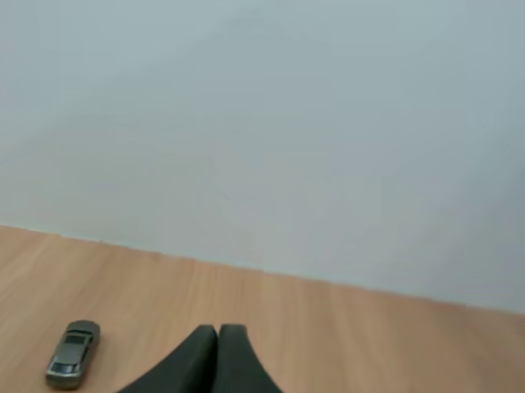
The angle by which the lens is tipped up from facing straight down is 71 deg.
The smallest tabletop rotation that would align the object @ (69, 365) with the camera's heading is 8 deg.
